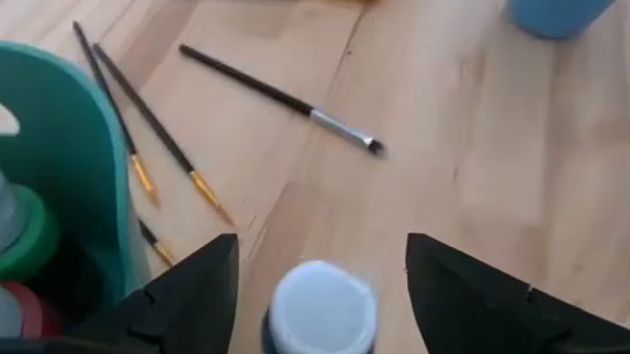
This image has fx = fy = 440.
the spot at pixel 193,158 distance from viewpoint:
25 cm
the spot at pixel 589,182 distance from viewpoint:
26 cm
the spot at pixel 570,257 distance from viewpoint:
23 cm
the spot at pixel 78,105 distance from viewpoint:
12 cm
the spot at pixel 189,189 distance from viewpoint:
24 cm
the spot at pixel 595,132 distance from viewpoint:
28 cm
